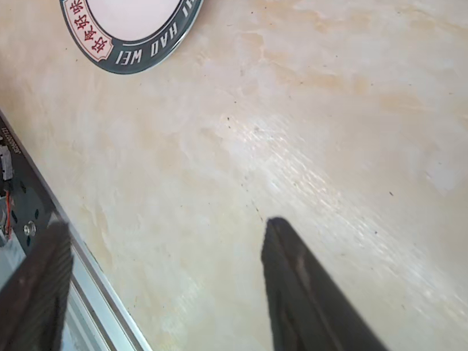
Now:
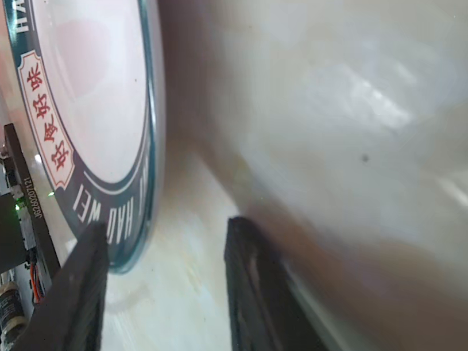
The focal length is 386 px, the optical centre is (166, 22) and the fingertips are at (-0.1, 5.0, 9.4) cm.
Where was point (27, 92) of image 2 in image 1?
[69, 15]
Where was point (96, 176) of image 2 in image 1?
[131, 41]
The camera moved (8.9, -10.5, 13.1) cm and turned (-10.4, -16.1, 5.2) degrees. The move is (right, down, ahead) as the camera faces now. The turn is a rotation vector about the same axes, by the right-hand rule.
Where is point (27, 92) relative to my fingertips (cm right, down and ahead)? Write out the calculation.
Same point in image 1: (69, 15)
Lens distortion: small
With the camera's turn undone = (69, 15) rotated by (10.4, 16.1, -5.2) degrees = (175, -51)
Disparity in x = 175 - 27 = 148 px
Pixels from centre = 175 - 166 = 9 px
Depth = (focal length · move right - pixels from centre · move ahead) / disparity = (386 · 8.9 - 9 · 13.1) / 148 = (3435.4 - 117.9) / 148 = 3317.5 / 148 = 22.4 cm
Right of the camera ≈ -8.1 cm
Down from the camera ≈ 3.8 cm
Offset = (right, down, depth) - fingertips = (-8.1, 3.8, 22.4) - (-0.1, 5.0, 9.4) = (-8.0, -1.2, 13.0) cm
Between the fingers? no
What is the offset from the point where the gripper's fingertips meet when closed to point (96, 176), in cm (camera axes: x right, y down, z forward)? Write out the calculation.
Same point in image 1: (131, 41)
Lens distortion: small
With the camera's turn undone = (131, 41) rotated by (10.4, 16.1, -5.2) degrees = (239, -32)
Disparity in y = -32 - 176 = -208 px
Pixels from centre = -32 - 22 = -54 px
Depth = (focal length · move down - pixels from centre · move ahead) / disparity = (386 · (-10.5) - (-54) · 13.1) / (-208) = (-4053 - (-707.4)) / (-208) = -3345.6 / (-208) = 16.1 cm
Right of the camera ≈ -2.9 cm
Down from the camera ≈ 6.0 cm
Offset = (right, down, depth) - fingertips = (-2.9, 6.0, 16.1) - (-0.1, 5.0, 9.4) = (-2.8, 1.0, 6.7) cm
Between the fingers? no
